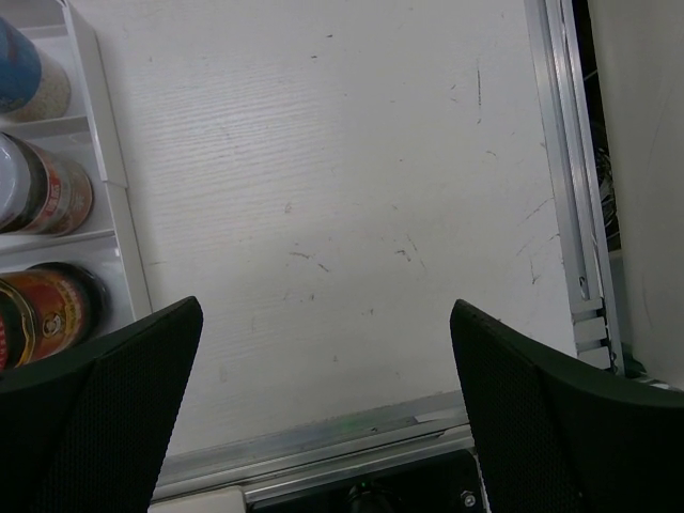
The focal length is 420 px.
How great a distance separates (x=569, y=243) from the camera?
0.395 meters

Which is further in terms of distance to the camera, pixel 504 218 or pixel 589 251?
pixel 589 251

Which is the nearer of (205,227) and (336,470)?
(205,227)

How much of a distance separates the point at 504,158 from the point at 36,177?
34.4 centimetres

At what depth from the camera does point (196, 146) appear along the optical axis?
1.079 ft

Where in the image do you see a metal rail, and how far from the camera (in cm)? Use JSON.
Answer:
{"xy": [572, 182], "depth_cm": 39.9}

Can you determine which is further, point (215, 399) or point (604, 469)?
point (215, 399)

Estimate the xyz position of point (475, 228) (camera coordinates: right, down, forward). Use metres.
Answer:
(0.115, -0.030, 0.363)

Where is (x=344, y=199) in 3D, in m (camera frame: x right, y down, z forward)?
(0.002, -0.052, 0.347)

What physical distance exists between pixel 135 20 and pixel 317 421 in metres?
0.351

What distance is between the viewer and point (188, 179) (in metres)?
0.329

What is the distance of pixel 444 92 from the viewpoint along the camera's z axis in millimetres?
354

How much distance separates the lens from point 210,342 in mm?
337

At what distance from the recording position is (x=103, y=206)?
0.317 metres

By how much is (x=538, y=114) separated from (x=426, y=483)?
33.7 cm

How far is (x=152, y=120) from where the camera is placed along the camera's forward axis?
1.061 feet

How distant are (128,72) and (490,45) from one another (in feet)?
0.976

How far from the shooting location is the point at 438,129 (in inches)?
13.97
